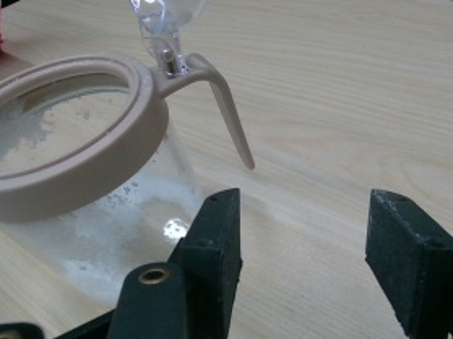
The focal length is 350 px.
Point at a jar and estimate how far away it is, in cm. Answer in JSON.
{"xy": [59, 159], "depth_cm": 10.7}
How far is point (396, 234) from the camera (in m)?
0.08
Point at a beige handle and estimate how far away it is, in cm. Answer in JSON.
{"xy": [203, 72], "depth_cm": 14.1}
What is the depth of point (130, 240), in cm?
13.7
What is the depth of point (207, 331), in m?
0.07
